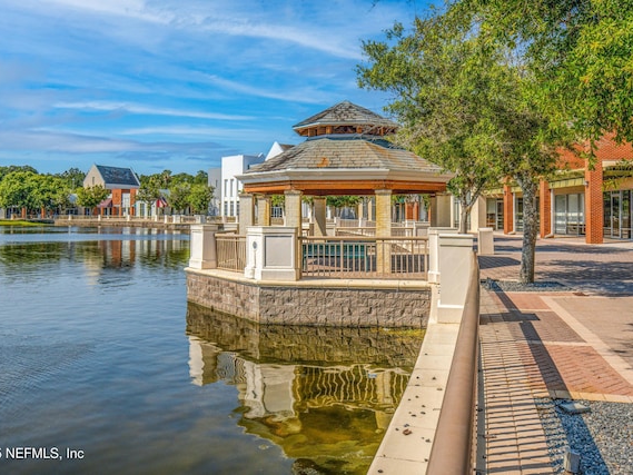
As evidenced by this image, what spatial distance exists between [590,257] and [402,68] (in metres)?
12.2

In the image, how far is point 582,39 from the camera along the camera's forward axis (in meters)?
6.61

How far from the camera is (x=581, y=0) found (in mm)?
7918

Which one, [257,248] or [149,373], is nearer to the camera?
[149,373]

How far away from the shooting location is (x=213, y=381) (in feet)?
29.5

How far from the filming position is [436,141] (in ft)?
50.3

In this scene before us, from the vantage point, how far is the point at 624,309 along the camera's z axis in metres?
10.9

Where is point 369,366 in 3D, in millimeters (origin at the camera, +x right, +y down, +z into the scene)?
(964, 2331, 9796)

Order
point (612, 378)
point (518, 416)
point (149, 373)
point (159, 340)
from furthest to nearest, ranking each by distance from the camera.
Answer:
point (159, 340) → point (149, 373) → point (612, 378) → point (518, 416)

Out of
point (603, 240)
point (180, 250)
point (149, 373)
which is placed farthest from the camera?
point (180, 250)

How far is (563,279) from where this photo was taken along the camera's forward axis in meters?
15.7

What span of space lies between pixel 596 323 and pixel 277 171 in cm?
901

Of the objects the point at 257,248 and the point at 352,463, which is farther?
the point at 257,248

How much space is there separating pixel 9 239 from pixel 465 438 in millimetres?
55164

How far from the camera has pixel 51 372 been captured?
30.5 feet

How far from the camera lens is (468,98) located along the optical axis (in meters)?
13.3

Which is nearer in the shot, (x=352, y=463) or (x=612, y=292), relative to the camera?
(x=352, y=463)

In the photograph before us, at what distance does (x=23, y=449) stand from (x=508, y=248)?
27.5 m

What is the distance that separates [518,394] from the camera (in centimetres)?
596

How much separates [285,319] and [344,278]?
1682 mm

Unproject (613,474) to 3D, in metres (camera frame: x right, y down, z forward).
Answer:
(2.27, 1.81, 4.15)

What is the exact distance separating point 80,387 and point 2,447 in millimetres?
2148

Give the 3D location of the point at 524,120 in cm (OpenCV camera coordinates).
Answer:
(494, -278, 1289)
